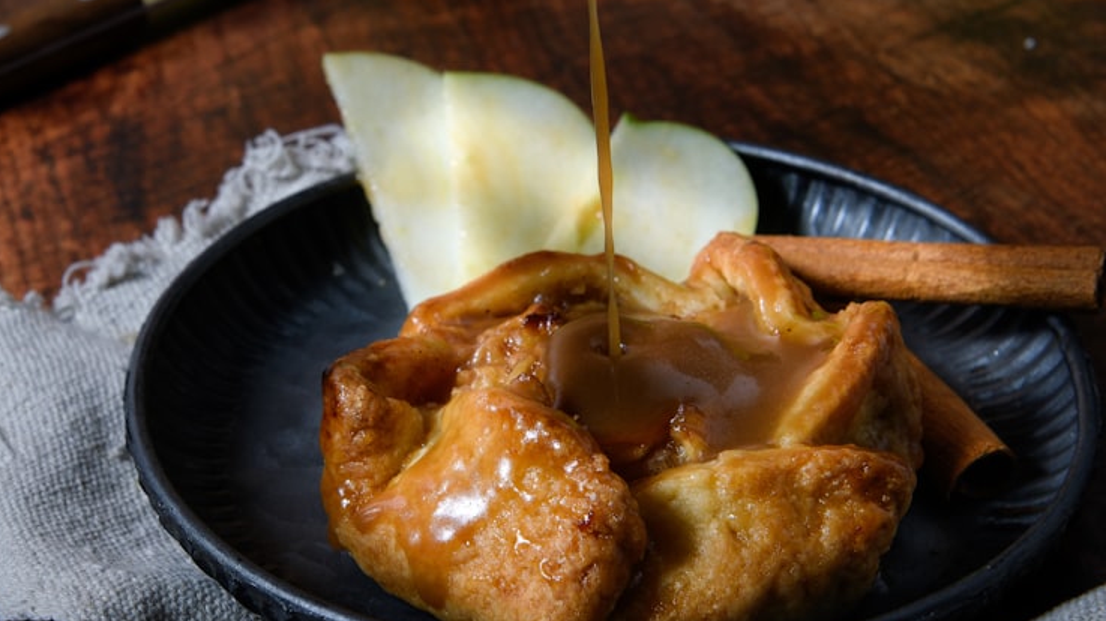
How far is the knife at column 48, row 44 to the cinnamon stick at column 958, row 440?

About 26.7 cm.

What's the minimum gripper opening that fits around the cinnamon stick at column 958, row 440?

About 1.3 cm.

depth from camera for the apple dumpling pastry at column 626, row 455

About 41.9 cm.

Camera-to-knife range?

About 61.1 cm.

